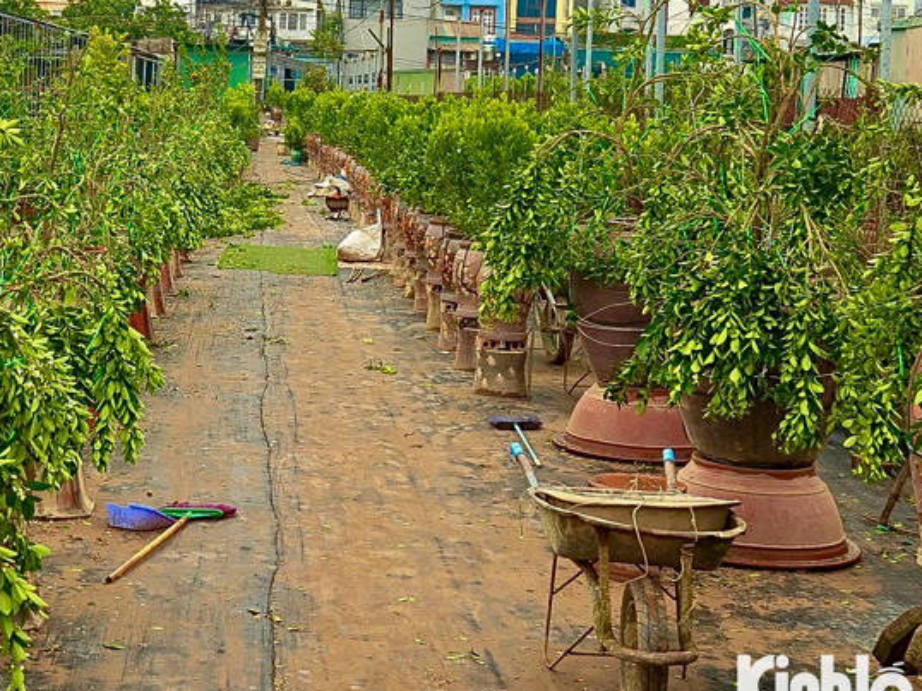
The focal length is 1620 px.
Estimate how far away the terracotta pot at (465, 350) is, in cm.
1203.1
